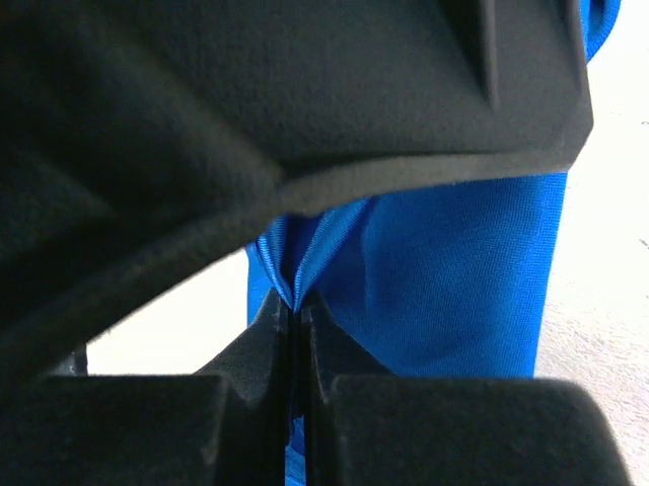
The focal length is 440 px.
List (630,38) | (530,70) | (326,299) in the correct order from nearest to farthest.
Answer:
(530,70) < (630,38) < (326,299)

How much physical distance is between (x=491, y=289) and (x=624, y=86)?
0.189 feet

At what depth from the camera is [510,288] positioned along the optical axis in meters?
0.121

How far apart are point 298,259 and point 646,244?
0.087m

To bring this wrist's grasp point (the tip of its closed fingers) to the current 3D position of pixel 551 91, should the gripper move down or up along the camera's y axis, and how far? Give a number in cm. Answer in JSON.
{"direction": "up", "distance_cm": 4.1}

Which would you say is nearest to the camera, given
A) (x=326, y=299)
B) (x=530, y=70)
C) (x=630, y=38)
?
(x=530, y=70)

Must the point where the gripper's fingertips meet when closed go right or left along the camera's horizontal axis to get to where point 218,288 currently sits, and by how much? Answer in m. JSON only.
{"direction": "left", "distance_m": 0.033}

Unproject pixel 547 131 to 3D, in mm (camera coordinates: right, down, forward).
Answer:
(34, -17, 69)

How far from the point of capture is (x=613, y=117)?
0.110m

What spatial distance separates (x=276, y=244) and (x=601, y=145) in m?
0.087

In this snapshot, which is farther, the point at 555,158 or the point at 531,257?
the point at 531,257

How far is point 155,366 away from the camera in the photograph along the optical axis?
7.94 inches

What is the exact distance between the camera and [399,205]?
0.130 m

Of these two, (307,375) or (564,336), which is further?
(564,336)

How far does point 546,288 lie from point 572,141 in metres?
0.057

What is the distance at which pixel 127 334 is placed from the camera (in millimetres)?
208

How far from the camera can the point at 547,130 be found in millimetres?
69

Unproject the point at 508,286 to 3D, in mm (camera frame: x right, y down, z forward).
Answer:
(49, 12, 121)

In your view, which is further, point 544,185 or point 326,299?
point 326,299

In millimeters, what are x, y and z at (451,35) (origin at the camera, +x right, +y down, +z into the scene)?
(15, -25, 55)

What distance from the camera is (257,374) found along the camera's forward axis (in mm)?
76

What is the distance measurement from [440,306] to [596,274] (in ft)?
0.130

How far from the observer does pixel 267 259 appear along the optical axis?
0.411 feet

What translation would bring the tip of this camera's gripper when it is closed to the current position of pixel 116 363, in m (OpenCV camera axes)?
(-0.096, 0.044, 0.067)

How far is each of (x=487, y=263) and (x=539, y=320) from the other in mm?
22

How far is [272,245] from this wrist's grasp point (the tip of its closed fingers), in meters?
0.030

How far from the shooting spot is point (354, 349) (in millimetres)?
92
